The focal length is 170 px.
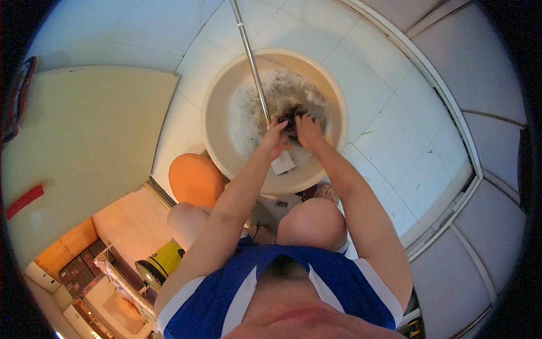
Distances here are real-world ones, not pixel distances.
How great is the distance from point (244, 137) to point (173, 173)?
1.207 feet

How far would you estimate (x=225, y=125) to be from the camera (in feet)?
2.360

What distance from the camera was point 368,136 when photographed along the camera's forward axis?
614mm

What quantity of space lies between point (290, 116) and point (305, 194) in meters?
0.336

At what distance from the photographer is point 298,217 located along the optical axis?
34.2cm

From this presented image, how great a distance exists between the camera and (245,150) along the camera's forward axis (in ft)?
2.343

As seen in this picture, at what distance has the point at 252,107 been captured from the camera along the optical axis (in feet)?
2.125

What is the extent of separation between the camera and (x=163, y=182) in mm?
1040

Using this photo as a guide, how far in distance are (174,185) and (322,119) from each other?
0.683 metres

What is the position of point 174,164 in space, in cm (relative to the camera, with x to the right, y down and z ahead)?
(-42.0, -1.9, 70.1)

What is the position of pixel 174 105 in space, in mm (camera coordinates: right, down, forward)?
(-502, -339, 801)

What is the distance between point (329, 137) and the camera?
1.941 ft

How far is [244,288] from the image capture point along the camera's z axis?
19.5cm

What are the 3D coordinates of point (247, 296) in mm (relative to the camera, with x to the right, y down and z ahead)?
(-25, 168, 181)

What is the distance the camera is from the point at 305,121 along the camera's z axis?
58.7cm
